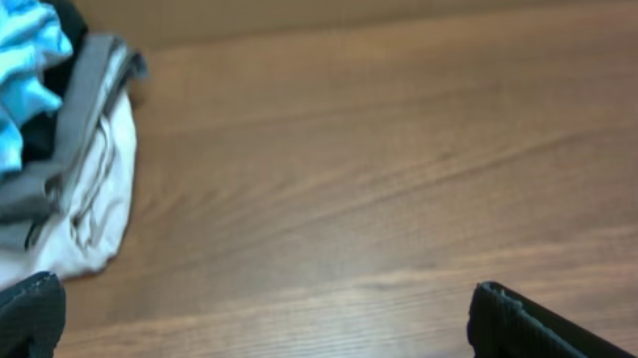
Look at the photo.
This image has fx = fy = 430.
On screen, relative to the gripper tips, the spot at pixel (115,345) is lower.
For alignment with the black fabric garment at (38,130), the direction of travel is left.
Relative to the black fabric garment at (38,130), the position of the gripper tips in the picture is lower.
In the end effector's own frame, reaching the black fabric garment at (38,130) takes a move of 7.4 inches to the left, 2.7 inches down and 9.7 inches forward.
